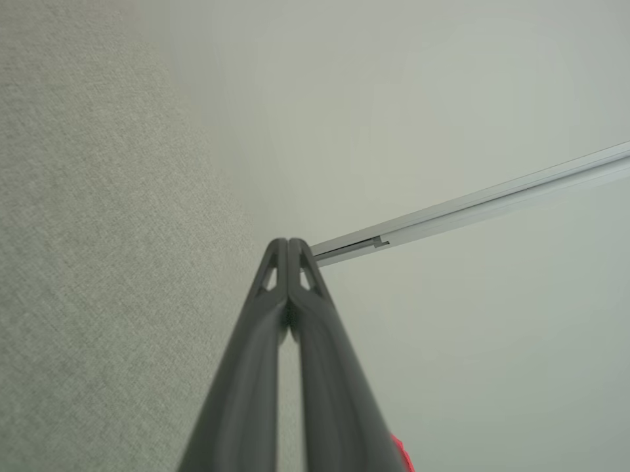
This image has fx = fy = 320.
What distance separates pixel (187, 376) from pixel (592, 317) (centimeters)? Tell me briefly.
Pixel (187, 376) and pixel (592, 317) are 96.2 centimetres apart.
please estimate depth for pixel (411, 380)
(Unit: centimeters) Tell me briefly.
By my estimate, pixel (411, 380) is 96.3 centimetres from the camera.
What's the depth to pixel (501, 313) (centimeters)? Tell me briefly.
Pixel (501, 313) sits 82.6 centimetres from the camera.
How far into the scene is pixel (132, 155), counting from the camera (centimeters)? Tell me briefly.
The depth of pixel (132, 155) is 23.8 centimetres.
